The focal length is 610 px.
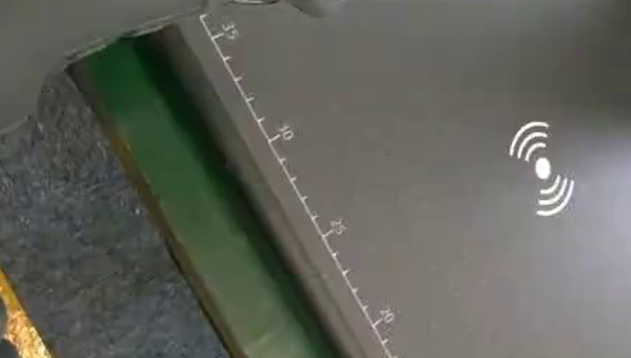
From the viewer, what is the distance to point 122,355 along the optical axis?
0.939m

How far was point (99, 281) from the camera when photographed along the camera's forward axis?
36.77 inches

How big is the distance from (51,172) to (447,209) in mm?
760

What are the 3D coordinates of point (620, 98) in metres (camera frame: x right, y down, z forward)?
(0.183, -0.048, 0.339)

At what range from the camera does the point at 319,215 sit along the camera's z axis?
0.858ft

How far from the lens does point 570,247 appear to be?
0.315 m

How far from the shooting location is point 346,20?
0.272 meters

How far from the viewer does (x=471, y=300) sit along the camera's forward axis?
28.8cm

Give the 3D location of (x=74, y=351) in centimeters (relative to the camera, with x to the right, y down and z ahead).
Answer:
(-32.3, 23.4, 91.7)

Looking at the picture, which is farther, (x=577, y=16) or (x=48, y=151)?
(x=48, y=151)

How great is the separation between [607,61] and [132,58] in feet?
0.850

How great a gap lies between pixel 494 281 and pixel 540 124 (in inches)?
3.49

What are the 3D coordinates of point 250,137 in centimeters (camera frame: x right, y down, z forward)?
(-2.5, -1.7, 25.2)

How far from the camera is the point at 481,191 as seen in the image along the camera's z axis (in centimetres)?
29.5

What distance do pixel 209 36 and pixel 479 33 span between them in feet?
0.450

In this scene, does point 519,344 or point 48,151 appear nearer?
point 519,344

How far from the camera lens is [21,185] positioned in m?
0.904

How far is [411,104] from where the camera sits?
0.926 feet

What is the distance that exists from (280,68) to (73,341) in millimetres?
775

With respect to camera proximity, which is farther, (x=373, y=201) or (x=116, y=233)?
(x=116, y=233)

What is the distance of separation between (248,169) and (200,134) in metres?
0.028
